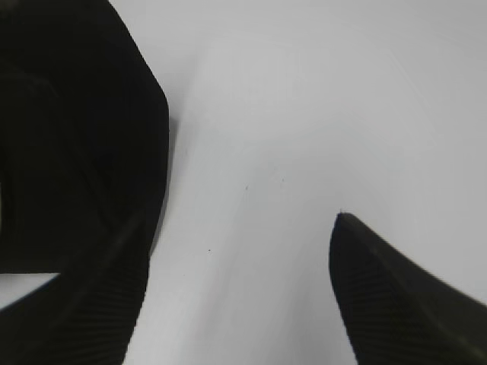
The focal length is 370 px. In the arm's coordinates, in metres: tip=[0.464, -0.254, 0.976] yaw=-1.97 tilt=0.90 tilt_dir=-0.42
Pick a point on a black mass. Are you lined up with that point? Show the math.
Black mass: pixel (76, 113)
Spot straight below the gripper: (233, 314)
Offset right in the image ≈ -0.079 m
Offset up in the image ≈ 0.079 m
Image right, in the arm's axes = (cos(yaw), sin(yaw)) = (cos(-1.97), sin(-1.97)) = (-0.389, -0.921)
Image up, in the arm's axes = (-sin(yaw), cos(yaw)) = (0.921, -0.389)
Move = offset right × image right + offset up × image up = -0.079 × (-0.389, -0.921) + 0.079 × (0.921, -0.389) = (0.103, 0.042) m
New position = tip + move = (0.464, -0.254) + (0.103, 0.042) = (0.567, -0.212) m
Length of the move = √(0.103² + 0.042²) = 0.111 m
Lined up (within 0.02 m)? 0.111 ≥ 0.02, so no
